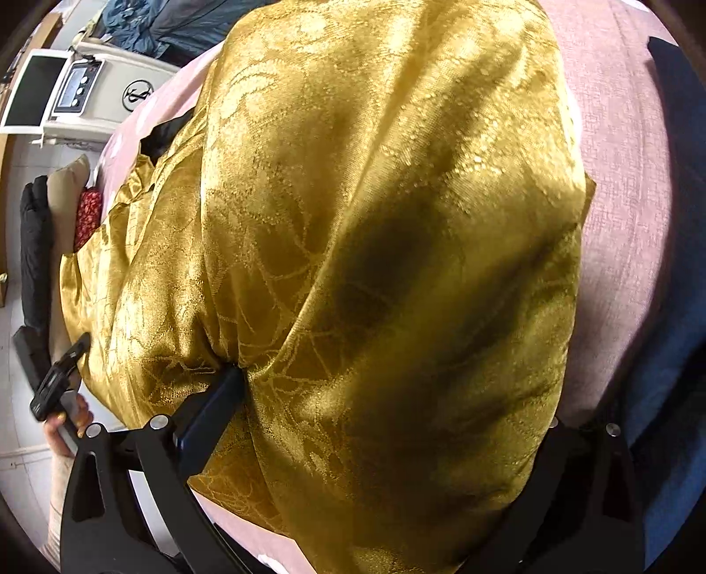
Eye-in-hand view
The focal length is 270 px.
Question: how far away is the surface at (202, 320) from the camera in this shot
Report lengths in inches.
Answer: I'd say 3.8 in.

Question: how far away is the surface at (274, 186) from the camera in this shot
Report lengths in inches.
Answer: I'd say 3.0 in.

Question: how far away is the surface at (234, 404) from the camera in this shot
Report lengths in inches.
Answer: I'd say 3.7 in.

